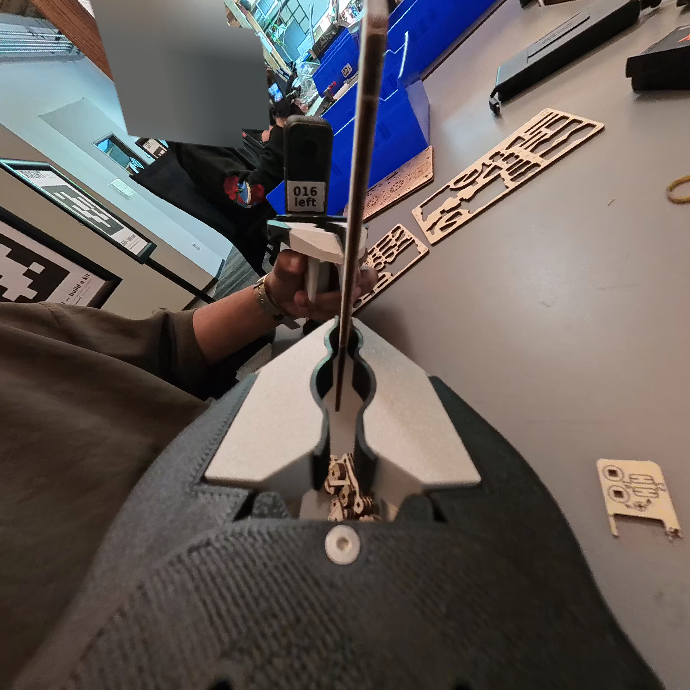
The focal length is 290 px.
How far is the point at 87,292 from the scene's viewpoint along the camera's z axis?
2.330 ft

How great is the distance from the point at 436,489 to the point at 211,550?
4.5cm

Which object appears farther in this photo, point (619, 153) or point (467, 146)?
point (467, 146)

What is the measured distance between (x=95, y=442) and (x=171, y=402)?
84 millimetres

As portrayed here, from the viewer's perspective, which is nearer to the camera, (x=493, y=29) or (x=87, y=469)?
(x=87, y=469)

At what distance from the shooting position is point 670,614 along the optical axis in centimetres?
11.1

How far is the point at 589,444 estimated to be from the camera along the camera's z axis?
0.496 feet

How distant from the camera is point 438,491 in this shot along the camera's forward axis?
63mm

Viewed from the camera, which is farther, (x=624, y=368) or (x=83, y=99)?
(x=83, y=99)

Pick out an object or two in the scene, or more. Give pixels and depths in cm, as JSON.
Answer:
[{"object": "loose small card", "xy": [635, 493], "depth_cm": 13.1}]

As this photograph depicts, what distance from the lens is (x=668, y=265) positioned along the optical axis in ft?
0.56

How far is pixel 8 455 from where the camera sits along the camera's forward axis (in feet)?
0.75

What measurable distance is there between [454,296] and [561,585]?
0.24m

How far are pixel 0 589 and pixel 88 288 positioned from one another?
730 millimetres

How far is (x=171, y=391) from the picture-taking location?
13.89 inches

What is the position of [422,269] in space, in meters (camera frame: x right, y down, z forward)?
(0.083, -0.080, 0.309)

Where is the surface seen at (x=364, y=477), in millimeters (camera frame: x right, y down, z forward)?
(5, 35, 77)

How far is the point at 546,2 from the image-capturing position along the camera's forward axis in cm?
44.0
